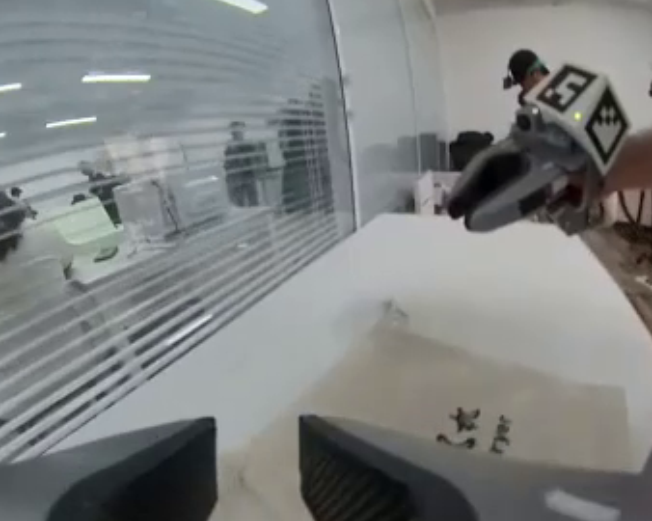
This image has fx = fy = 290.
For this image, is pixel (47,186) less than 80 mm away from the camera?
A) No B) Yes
A
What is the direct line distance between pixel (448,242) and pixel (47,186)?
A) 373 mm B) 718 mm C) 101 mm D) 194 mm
B
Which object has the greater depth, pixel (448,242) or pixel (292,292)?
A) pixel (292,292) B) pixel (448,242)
B
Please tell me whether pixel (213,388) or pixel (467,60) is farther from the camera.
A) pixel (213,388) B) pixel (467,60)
B
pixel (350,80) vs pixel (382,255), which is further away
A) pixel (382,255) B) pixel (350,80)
B
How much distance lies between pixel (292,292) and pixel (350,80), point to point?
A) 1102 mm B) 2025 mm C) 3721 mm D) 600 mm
D
